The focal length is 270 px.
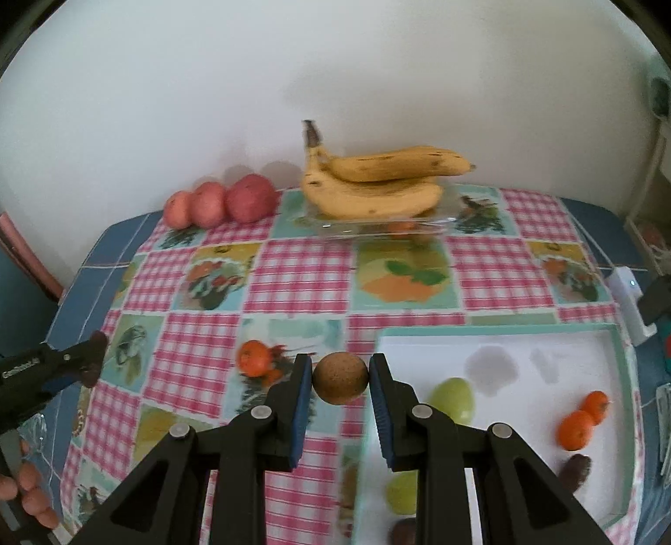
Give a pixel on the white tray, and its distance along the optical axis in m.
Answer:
[536, 338], 0.211 m

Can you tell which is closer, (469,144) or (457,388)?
(457,388)

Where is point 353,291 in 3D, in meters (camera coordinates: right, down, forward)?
(0.020, 0.021, 0.290)

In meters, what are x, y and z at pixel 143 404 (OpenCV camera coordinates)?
(-0.235, 0.155, 0.234)

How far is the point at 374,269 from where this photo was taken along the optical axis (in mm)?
307

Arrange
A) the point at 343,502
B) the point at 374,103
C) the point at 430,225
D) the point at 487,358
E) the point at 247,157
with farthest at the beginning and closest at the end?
1. the point at 247,157
2. the point at 374,103
3. the point at 430,225
4. the point at 487,358
5. the point at 343,502

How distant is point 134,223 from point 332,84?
1.752 feet

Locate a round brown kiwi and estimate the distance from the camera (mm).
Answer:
(340, 377), 109 mm

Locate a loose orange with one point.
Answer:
(253, 358)

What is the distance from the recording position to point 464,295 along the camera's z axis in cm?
26.4

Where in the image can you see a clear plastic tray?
(382, 226)

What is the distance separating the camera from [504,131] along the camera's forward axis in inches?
12.56

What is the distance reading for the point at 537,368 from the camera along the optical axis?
0.653 ft

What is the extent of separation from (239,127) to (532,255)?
486 mm

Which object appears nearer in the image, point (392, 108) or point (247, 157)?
point (392, 108)

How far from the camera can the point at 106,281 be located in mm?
397

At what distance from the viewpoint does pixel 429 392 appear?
21.0 cm

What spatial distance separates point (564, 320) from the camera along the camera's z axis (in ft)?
0.72

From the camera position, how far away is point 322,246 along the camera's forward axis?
35.0 centimetres

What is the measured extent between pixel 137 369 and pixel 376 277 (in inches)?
13.12

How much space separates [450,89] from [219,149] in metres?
0.39
